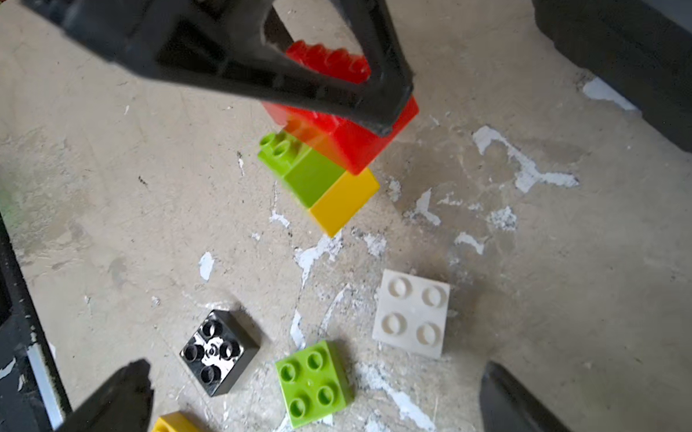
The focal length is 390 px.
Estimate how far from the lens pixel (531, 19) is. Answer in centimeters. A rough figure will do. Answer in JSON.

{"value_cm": 26}

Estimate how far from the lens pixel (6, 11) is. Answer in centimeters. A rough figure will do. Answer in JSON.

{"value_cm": 41}

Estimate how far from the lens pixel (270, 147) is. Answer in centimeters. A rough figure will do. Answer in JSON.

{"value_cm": 16}

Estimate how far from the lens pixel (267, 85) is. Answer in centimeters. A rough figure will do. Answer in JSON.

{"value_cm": 9}

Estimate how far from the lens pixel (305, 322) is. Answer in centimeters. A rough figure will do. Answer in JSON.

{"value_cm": 25}

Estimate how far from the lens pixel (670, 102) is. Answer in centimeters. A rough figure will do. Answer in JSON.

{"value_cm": 20}

